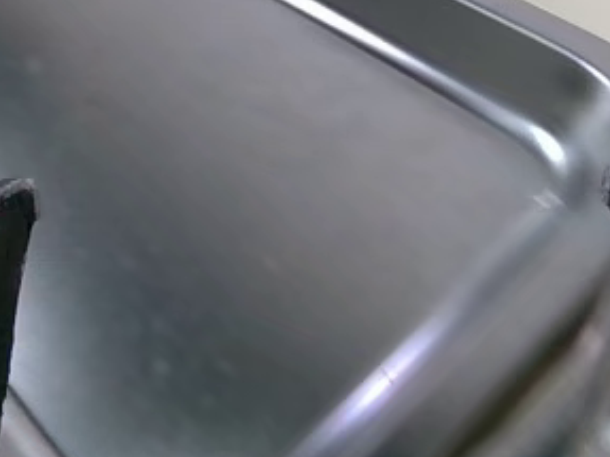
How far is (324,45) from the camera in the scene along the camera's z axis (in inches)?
10.97

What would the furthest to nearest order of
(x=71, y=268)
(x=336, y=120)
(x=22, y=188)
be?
(x=336, y=120)
(x=71, y=268)
(x=22, y=188)

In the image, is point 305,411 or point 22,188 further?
point 305,411

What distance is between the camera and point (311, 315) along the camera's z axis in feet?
0.710

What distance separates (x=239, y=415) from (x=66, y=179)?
0.316 feet

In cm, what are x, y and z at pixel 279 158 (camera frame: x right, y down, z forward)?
(-0.8, -2.1, 25.0)

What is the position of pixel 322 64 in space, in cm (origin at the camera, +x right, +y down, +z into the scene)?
(0.5, -5.5, 27.3)

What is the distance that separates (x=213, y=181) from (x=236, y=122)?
0.025 metres

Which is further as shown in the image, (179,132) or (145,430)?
(179,132)

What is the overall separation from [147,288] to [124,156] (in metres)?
0.051

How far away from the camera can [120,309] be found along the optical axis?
0.724ft

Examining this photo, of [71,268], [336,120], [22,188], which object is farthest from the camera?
[336,120]

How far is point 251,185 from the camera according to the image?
0.801 ft

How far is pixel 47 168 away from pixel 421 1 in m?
0.130

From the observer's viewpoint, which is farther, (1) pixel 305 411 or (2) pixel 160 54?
(2) pixel 160 54

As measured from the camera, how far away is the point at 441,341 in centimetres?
20.6

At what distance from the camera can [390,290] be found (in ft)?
0.719

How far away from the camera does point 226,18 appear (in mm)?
293

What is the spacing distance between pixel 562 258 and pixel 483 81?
0.078m

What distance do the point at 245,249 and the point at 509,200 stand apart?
74 millimetres

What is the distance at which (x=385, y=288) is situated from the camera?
22.0 cm

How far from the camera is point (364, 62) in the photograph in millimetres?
273

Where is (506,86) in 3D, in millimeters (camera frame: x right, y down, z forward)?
(60, -43, 250)
